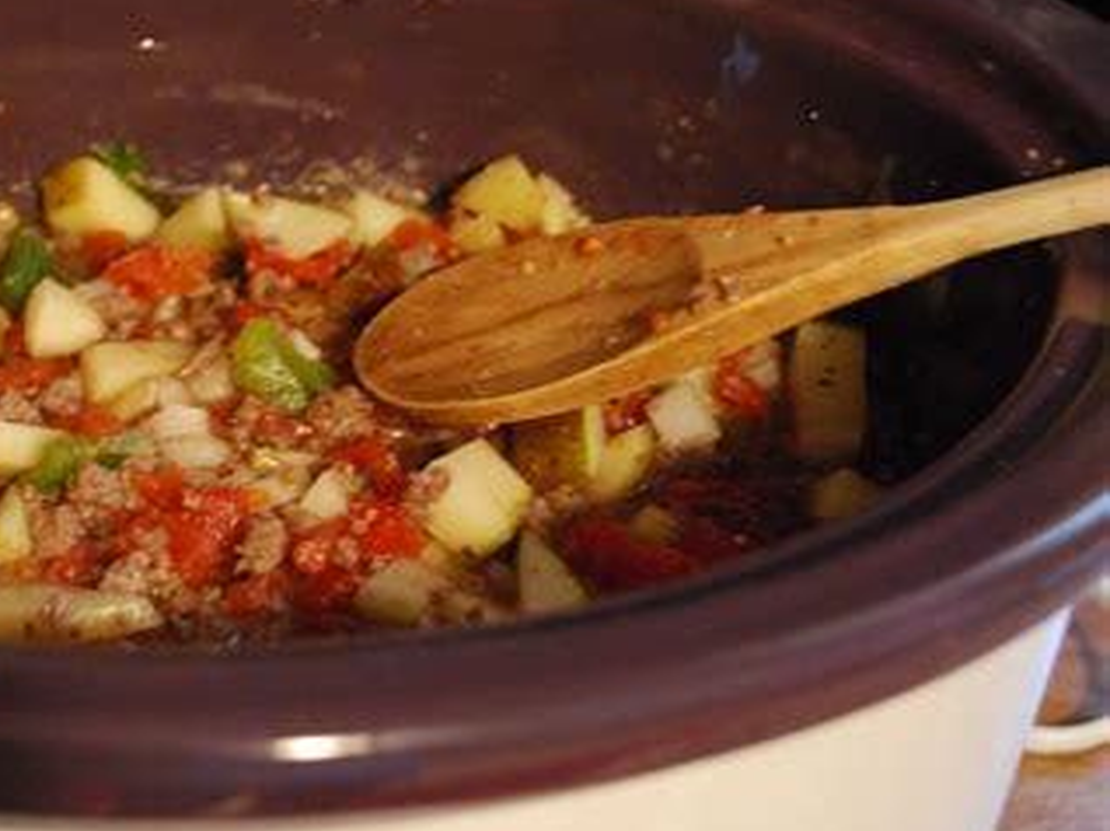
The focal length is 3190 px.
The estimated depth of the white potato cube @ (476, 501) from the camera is 570 mm.
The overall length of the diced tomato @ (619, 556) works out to 24 mm.
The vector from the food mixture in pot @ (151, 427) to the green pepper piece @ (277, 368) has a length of 27 mm.
